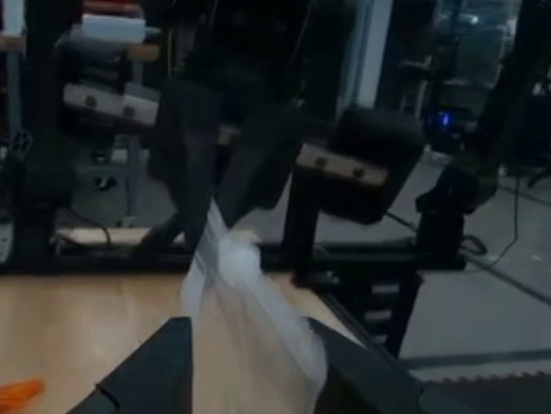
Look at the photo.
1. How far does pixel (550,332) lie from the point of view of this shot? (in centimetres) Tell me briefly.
The distance from the camera to pixel (550,332) is 233.7 cm.
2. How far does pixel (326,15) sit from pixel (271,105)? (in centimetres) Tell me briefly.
Straight-line distance, pixel (271,105) to pixel (326,15): 4.8 cm.
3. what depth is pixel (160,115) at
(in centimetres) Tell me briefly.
In this image, the depth of pixel (160,115) is roughly 26.2 cm.
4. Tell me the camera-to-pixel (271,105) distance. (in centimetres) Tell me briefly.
The estimated depth of pixel (271,105) from the camera is 26.9 cm.
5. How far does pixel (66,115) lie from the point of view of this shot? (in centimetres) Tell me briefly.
From the viewpoint of this photo, pixel (66,115) is 27.6 cm away.
